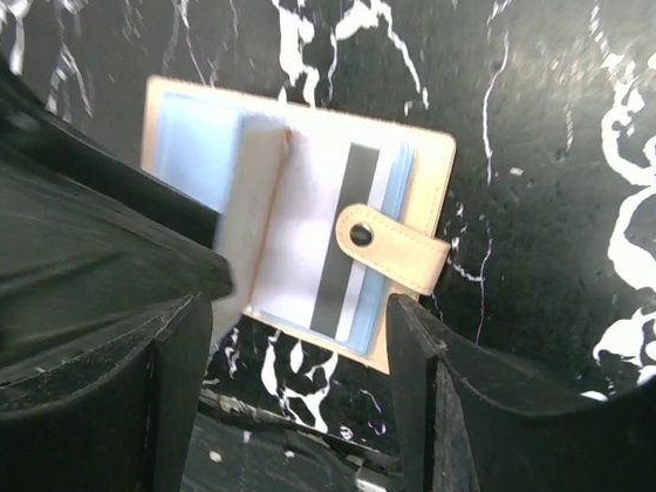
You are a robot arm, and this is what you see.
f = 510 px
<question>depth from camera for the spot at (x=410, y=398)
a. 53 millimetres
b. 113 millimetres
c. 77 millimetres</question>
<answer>b</answer>
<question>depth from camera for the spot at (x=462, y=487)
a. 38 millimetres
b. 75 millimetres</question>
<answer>b</answer>
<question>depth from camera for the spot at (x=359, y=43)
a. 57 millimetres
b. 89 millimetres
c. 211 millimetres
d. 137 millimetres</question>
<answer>c</answer>
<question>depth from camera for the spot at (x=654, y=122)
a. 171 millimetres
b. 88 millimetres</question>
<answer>a</answer>
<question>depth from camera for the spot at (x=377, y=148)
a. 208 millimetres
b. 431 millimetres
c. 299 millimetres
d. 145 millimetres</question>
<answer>a</answer>
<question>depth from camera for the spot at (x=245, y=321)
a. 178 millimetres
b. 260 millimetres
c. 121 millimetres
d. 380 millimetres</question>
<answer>b</answer>
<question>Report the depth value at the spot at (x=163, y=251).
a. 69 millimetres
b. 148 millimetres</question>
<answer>b</answer>
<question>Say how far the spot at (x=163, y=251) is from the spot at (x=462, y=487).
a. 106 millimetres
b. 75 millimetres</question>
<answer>a</answer>
